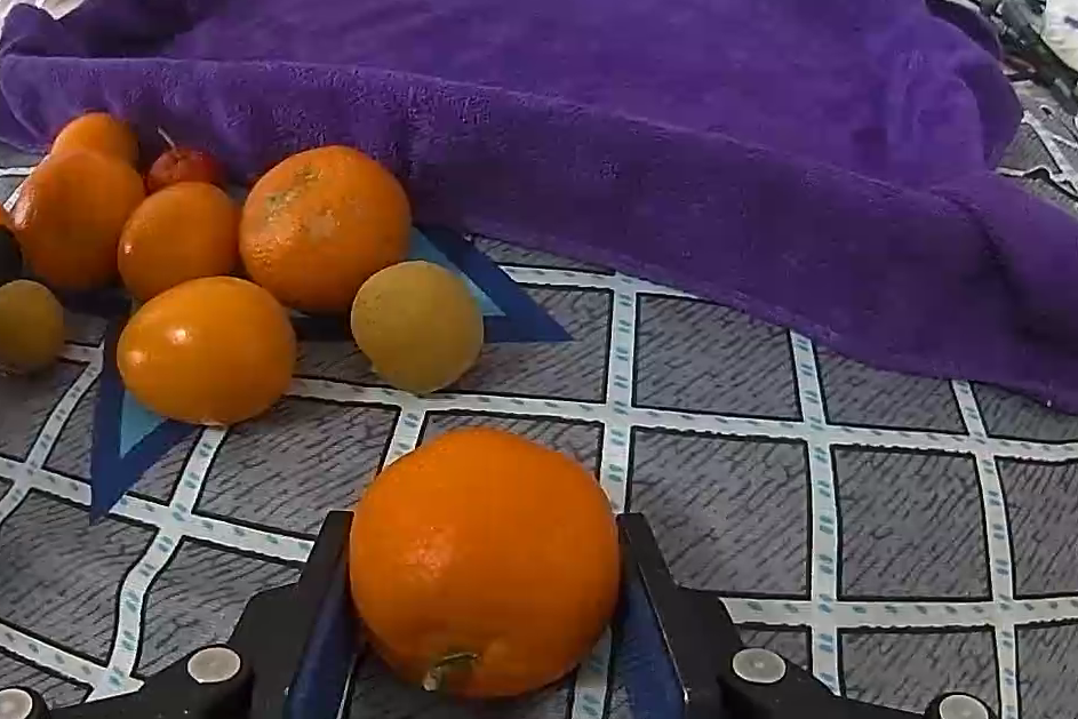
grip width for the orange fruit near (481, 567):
4 cm
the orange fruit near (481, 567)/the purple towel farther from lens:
the purple towel
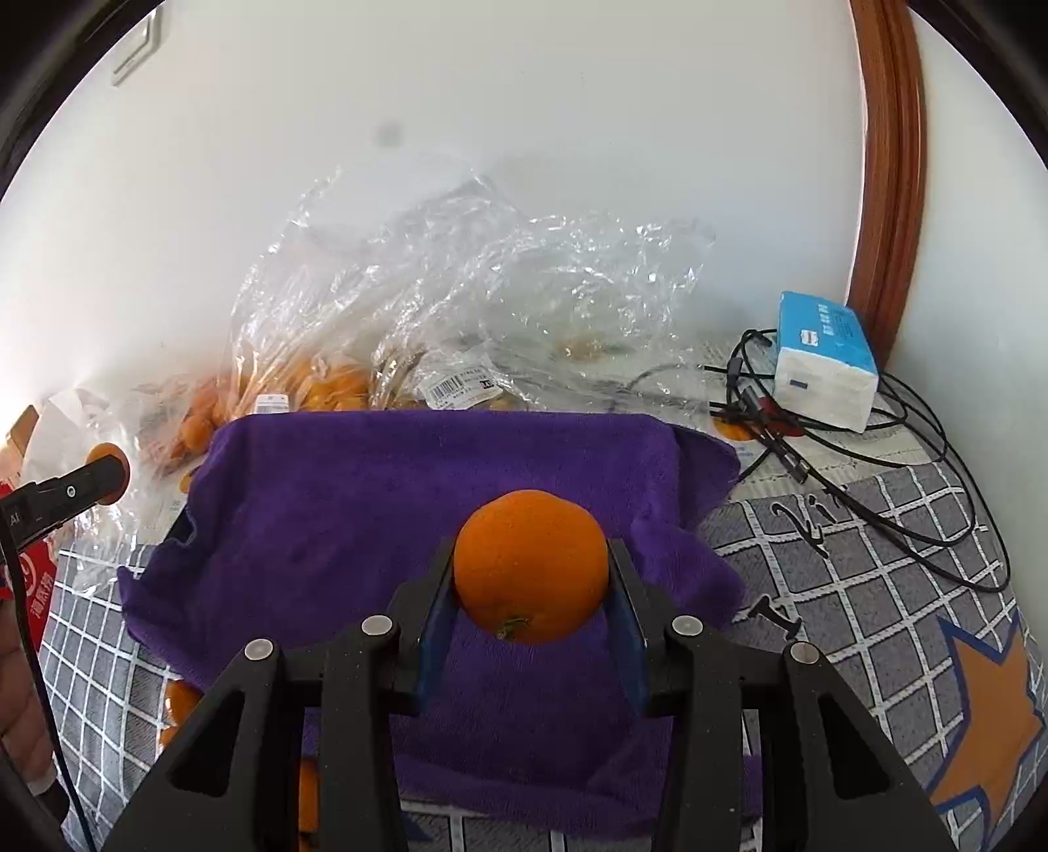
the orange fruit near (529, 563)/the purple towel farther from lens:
the purple towel
